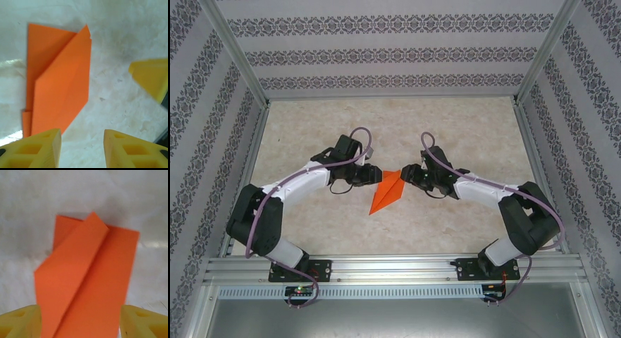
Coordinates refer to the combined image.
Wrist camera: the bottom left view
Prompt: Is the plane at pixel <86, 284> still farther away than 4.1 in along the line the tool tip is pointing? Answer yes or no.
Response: no

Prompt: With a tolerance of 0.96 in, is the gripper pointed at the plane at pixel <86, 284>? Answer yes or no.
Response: no

